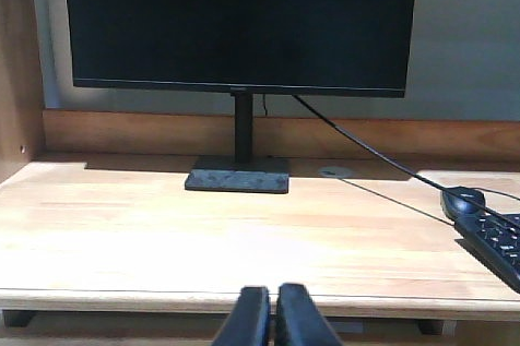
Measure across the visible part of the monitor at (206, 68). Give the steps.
Real size ~ 52.7 cm
Edges: (72, 68), (408, 68)
Size in pixels = 408 - 72 = 336 px
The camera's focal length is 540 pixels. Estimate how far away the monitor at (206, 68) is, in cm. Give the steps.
Distance from the camera = focal length * real size / size in pixels = 540 * 52.7 / 336 = 84.7 cm
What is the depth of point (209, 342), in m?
0.61
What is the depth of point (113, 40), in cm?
84.4
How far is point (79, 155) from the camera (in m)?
1.01
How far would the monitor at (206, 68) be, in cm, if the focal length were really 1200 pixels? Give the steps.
Distance from the camera = focal length * real size / size in pixels = 1200 * 52.7 / 336 = 188.2 cm
